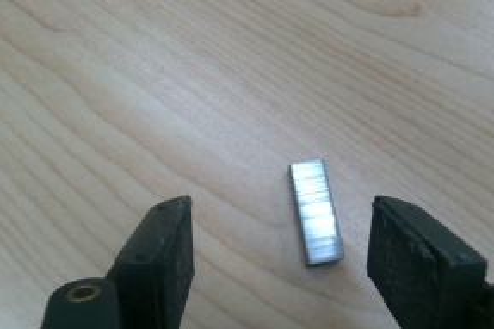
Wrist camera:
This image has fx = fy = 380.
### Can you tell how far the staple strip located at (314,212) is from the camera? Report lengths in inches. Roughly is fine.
Somewhere near 5 inches.

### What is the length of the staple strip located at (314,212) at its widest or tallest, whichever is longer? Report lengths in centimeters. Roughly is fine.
About 4 centimeters, I think.

